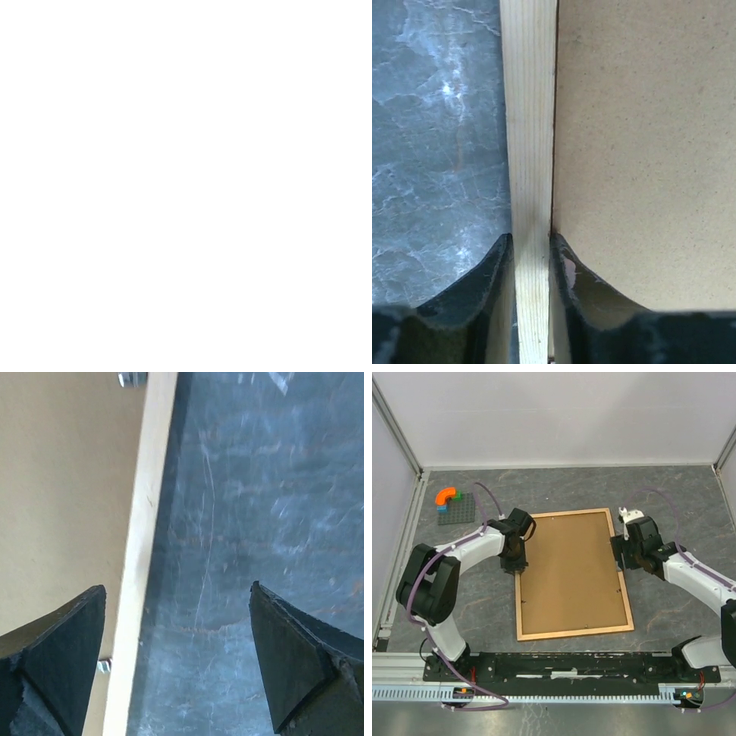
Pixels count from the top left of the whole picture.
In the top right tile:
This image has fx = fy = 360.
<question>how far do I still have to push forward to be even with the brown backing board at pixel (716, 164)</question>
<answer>1.9cm more.</answer>
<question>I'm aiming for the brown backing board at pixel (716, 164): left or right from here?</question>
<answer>Should be right.</answer>
